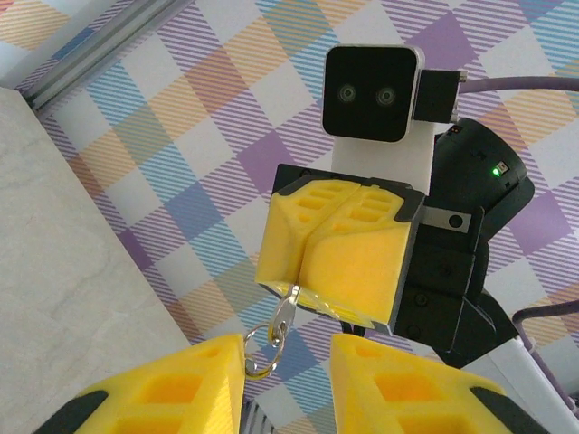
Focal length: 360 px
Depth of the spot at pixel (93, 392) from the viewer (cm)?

Estimated at 6.4 centimeters.

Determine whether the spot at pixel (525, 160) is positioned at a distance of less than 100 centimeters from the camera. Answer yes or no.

Yes

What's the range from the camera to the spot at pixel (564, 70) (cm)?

58.8 centimeters or so.

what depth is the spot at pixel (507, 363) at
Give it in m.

Looks like 0.267 meters.

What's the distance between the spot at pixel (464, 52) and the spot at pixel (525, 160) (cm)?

It comes to 21.5 centimeters.

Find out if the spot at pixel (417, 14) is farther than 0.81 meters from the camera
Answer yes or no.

No

